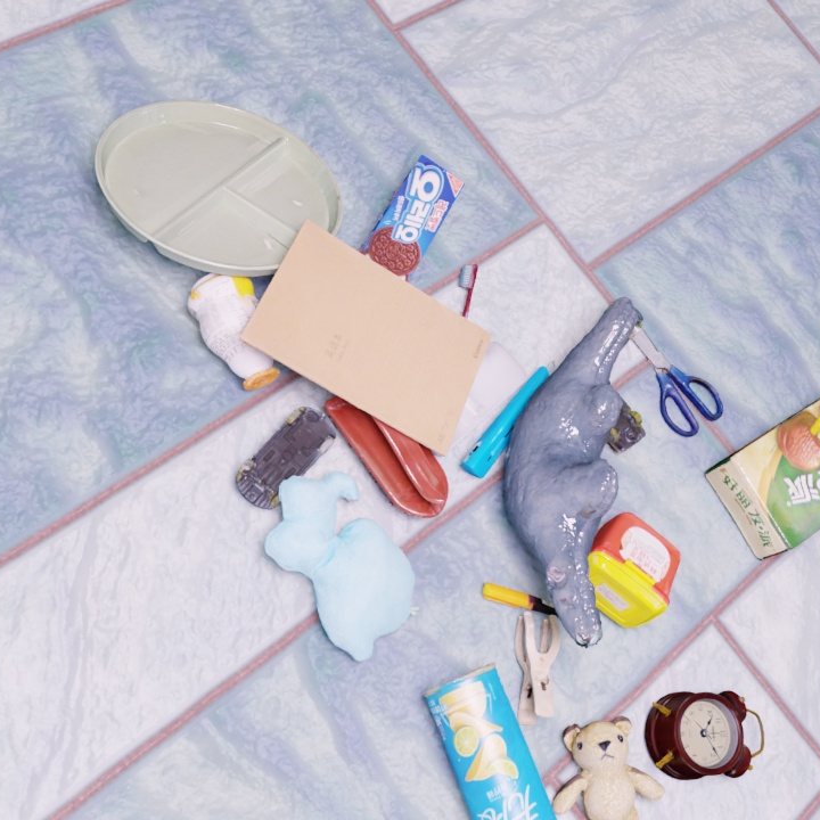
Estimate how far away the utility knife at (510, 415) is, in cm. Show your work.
Edge pixels: (546, 366), (470, 474)
Actual size across the view ≈ 13.3 cm
Size in pixels = √((546 − 470)² + (474 − 366)²) = 132 px
Focal length ≈ 1050 px
Depth = focal length × actual size / size in pixels = 1050 × 13.3 / 132 = 105.8 cm
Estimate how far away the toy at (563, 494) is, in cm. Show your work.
Edge pixels: (622, 297), (578, 645)
Actual size across the view ≈ 33.2 cm
Size in pixels = √((622 − 578)² + (645 − 297)²) = 351 px
Depth = focal length × actual size / size in pixels = 1050 × 33.2 / 351 = 99.3 cm
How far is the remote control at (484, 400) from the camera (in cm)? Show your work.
Edge pixels: (516, 360), (451, 447)
Actual size across the view ≈ 10.8 cm
Size in pixels = √((516 − 451)² + (447 − 360)²) = 109 px
Depth = focal length × actual size / size in pixels = 1050 × 10.8 / 109 = 104.0 cm
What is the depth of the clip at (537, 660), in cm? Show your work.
Edge pixels: (533, 612), (533, 724)
Actual size across the view ≈ 10.4 cm
Size in pixels = 724 − 612 = 112 px
Depth = focal length × actual size / size in pixels = 1050 × 10.4 / 112 = 97.5 cm
